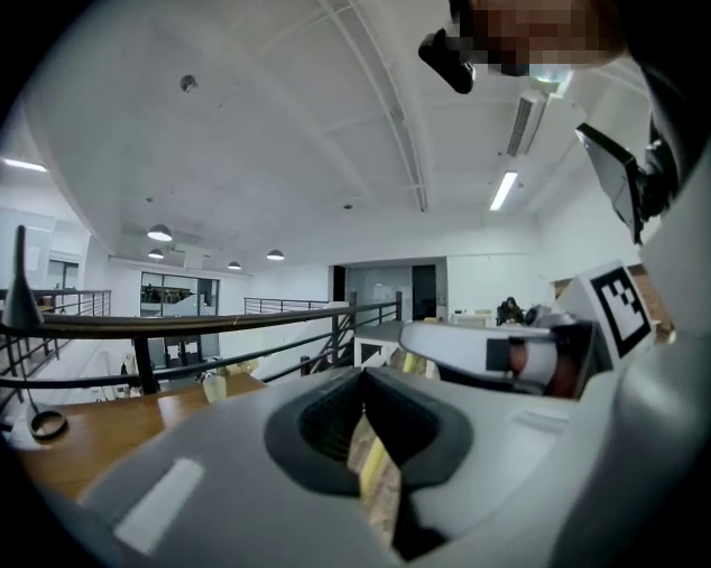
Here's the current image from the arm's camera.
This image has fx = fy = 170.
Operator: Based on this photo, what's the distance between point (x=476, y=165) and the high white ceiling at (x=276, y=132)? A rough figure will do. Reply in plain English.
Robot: Roughly 3.3 m in a straight line.
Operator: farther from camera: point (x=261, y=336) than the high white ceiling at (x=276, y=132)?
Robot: Yes.
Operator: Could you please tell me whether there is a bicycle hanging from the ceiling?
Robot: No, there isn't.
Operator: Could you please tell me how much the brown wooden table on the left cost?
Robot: Sorry, I can't tell from the photo.
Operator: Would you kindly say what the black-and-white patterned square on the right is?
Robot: It appears to be a printed square visual marker, like those used for tracking.
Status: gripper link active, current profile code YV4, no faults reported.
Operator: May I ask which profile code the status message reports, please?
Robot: The reported profile code is YV4.
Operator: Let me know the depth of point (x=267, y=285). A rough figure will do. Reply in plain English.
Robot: It's 6.2 m away.
